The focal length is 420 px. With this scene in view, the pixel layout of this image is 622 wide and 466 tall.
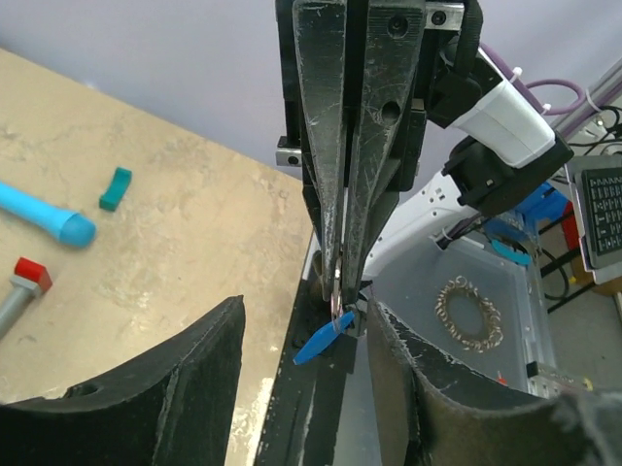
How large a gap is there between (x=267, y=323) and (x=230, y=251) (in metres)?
0.145

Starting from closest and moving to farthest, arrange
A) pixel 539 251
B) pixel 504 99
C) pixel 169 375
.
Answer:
pixel 169 375, pixel 504 99, pixel 539 251

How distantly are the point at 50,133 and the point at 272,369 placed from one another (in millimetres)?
559

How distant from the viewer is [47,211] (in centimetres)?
61.6

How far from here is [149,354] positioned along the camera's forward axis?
94 millimetres

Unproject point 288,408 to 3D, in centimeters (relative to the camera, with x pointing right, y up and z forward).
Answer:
(-3.4, -26.4, 62.6)

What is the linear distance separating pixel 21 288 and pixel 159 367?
0.579m

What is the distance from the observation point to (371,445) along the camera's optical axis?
2.094 feet

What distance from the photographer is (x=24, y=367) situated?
1.759ft

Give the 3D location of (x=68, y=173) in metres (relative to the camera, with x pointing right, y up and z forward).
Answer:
(-0.404, 0.100, 0.710)

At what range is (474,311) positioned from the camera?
0.872 meters

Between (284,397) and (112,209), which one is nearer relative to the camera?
(284,397)

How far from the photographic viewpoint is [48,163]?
705 mm

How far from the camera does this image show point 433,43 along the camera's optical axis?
7.38 inches

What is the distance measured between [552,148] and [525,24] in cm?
28.0

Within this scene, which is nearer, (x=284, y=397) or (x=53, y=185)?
(x=284, y=397)

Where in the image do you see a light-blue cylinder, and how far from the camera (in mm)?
(10, 201), 614 mm

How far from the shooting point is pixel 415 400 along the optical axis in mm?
69
